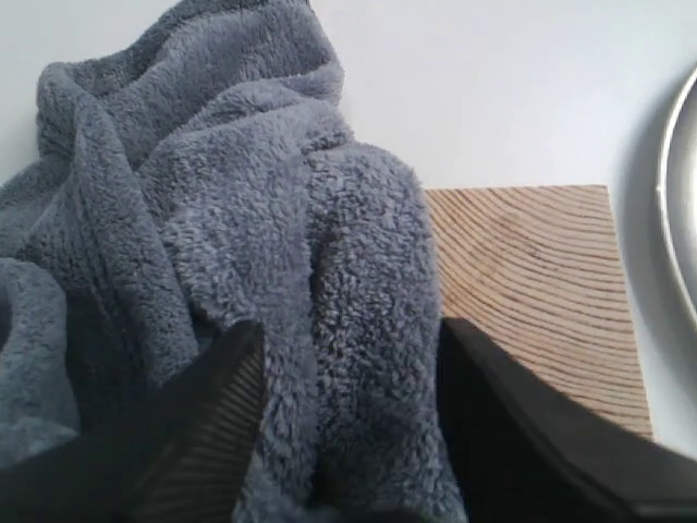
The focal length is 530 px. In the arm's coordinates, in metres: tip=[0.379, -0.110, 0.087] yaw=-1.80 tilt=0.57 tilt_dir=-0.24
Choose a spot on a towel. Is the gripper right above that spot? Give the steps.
Towel: at (202, 195)
Going straight down, the gripper lands at: (352, 376)
Offset right in the picture: about -0.046 m
Offset up in the picture: about 0.053 m
Picture right, in the arm's axes = (cos(yaw), sin(yaw)) = (cos(-1.80), sin(-1.80)) = (-0.227, -0.974)
Picture up, in the arm's axes = (-sin(yaw), cos(yaw)) = (0.974, -0.227)
Move = offset right * picture right + offset up * picture up = -0.046 * (-0.227, -0.974) + 0.053 * (0.974, -0.227) = (0.062, 0.033) m
Target = tip + move = (0.379, -0.110) + (0.062, 0.033) = (0.441, -0.077) m
Distance to move = sqrt(0.062^2 + 0.033^2) = 0.070 m
Lined up (within 0.02 m)? 0.070 >= 0.02, so no
